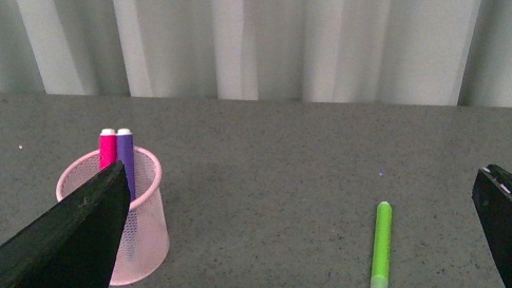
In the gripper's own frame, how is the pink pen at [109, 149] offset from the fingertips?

14.5 centimetres left, then 17.3 centimetres down, then 22.2 centimetres forward

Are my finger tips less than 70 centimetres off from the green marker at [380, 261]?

yes

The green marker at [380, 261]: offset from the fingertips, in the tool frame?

10.4 centimetres right, then 27.1 centimetres down, then 17.9 centimetres forward

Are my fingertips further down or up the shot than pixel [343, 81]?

down

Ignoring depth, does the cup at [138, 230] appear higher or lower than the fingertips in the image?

lower

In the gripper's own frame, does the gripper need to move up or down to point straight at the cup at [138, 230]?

down

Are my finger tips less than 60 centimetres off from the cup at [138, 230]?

yes

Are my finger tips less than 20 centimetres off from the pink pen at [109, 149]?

no

